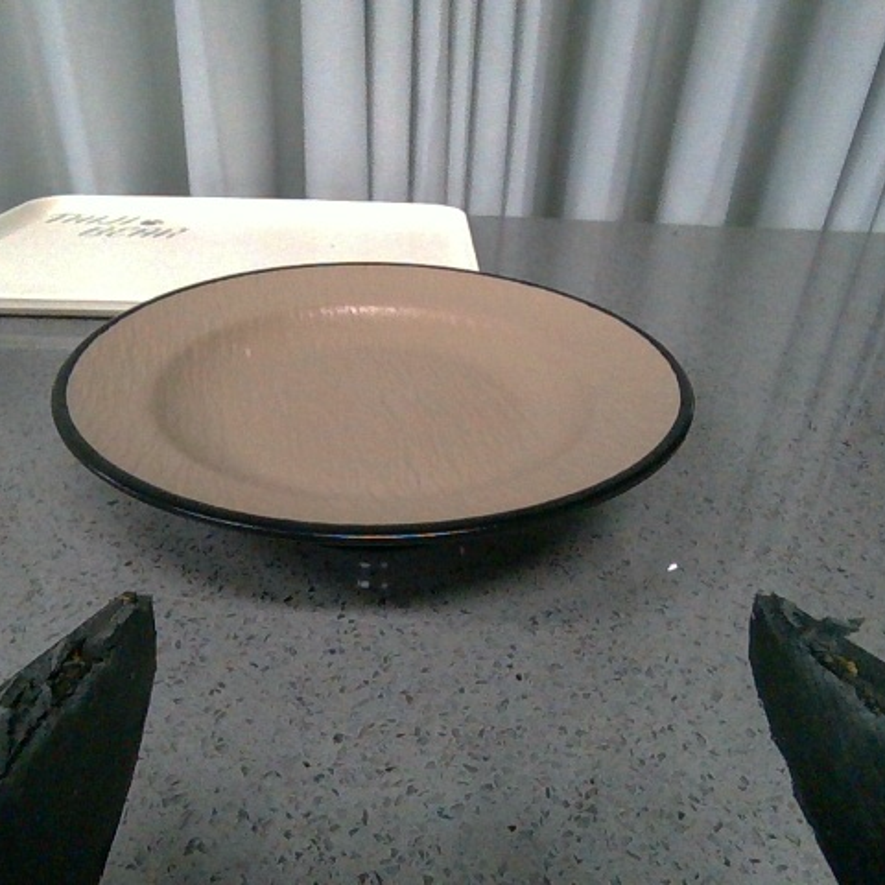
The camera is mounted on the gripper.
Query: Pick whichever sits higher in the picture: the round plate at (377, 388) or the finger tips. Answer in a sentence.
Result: In the picture, the round plate at (377, 388) appears higher than the finger tips.
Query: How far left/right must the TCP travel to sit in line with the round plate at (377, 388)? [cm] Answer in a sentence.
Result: Lining my fingers up with the round plate at (377, 388) takes a sideways move of 0.8cm left.
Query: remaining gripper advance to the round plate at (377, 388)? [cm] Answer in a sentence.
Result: Along the tool axis, the round plate at (377, 388) sits beyond the tool tip by 20.7cm.
